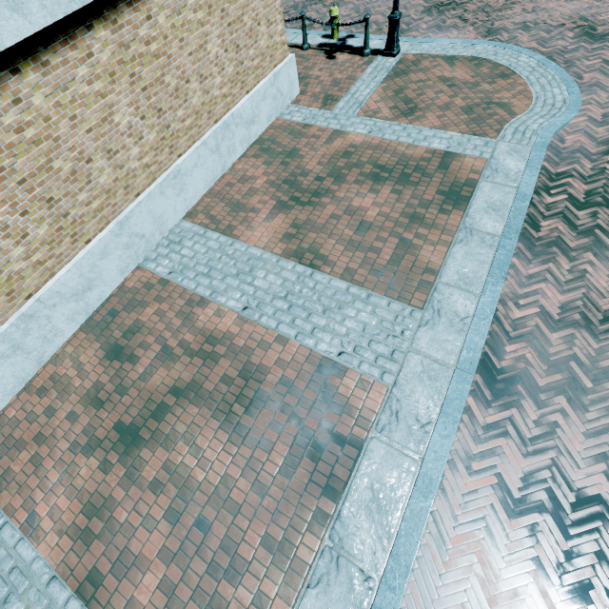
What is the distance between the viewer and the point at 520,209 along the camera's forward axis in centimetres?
521

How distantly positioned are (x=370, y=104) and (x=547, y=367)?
22.4 ft

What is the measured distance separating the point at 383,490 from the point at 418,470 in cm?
47

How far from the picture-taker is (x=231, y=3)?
5.57 metres

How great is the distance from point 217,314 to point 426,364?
10.8 ft

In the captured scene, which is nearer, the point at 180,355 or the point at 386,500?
the point at 386,500

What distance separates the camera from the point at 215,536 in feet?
11.5

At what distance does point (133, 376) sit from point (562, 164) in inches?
335

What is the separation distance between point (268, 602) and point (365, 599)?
1004mm

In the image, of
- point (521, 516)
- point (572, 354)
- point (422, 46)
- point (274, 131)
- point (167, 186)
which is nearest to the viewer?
point (521, 516)

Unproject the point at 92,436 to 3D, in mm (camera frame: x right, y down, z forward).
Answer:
(-2974, 1851, 4277)

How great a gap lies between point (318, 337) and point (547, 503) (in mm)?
3233

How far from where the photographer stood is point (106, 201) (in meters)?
4.95

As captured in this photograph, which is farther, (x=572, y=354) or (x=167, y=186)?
(x=167, y=186)

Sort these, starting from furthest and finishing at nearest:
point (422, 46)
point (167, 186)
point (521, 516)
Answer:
point (422, 46) → point (167, 186) → point (521, 516)

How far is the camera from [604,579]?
302cm

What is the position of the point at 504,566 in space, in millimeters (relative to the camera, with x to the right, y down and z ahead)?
(2076, 2717, 3156)

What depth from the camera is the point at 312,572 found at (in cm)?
322

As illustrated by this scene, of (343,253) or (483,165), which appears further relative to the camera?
(483,165)

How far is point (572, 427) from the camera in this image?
368 cm

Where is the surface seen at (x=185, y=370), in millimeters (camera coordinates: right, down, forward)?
(-1794, 993, 4574)

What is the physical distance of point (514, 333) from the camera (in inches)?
171

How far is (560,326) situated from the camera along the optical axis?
4.29m
